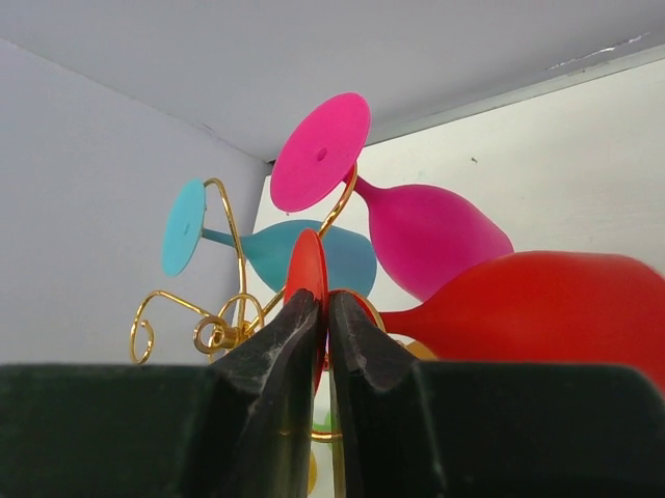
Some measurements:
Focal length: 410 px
Point x=363, y=349 or point x=129, y=185, farther from camera?
point x=129, y=185
How much distance separates the camera from point x=71, y=271 (meters)? Roughly is fine. Digits only.
0.70
Does point x=121, y=252 fall at a range of less than 1 m from the camera? Return a boolean.
true
Depth to point x=100, y=293, please. Use meters. Roughly is fine. Digits only.
0.73
How far are point x=97, y=63 and point x=363, y=349 from each other (meters)? Roughly is fine. Digits only.
0.78
